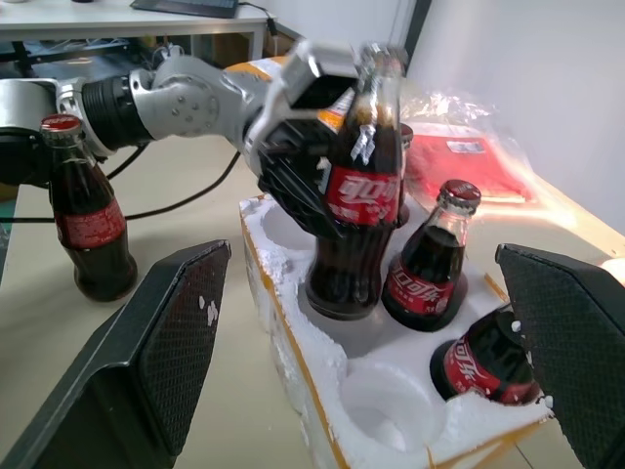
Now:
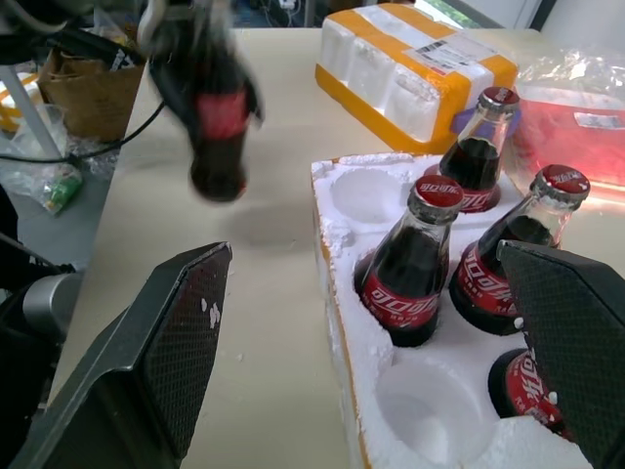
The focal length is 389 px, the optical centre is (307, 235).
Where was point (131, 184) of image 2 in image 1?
[37, 244]
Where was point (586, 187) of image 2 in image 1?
[479, 194]
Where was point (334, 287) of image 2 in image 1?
[282, 311]
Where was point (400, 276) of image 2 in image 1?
[342, 292]
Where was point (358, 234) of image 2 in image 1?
[296, 261]
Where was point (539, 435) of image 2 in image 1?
[481, 406]
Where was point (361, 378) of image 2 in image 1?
[325, 391]
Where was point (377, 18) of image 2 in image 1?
[271, 69]
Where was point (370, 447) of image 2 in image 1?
[347, 452]
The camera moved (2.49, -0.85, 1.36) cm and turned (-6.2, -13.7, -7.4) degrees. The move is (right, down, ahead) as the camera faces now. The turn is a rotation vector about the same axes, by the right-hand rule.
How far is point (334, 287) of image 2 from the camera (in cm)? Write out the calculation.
In image 1: (282, 311)
Lens distortion: small
With the camera's turn undone = (282, 311) rotated by (6.2, 13.7, 7.4) degrees = (368, 271)
Shift in x = 368 - 334 = 34 px
Pixels from centre = 368 - 307 = 61 px
Depth = (focal length * move right - pixels from centre * move ahead) / shift = (389 * 2.49 - 61 * 1.36) / 34 = (968.61 - 82.96) / 34 = 885.65 / 34 = 26.0 cm
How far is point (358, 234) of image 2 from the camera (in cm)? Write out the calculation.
In image 1: (296, 261)
Lens distortion: small
With the camera's turn undone = (296, 261) rotated by (6.2, 13.7, 7.4) degrees = (389, 223)
Shift in x = 389 - 358 = 31 px
Pixels from centre = 389 - 307 = 82 px
Depth = (focal length * move right - pixels from centre * move ahead) / shift = (389 * 2.49 - 82 * 1.36) / 31 = (968.61 - 111.52) / 31 = 857.09 / 31 = 27.6 cm
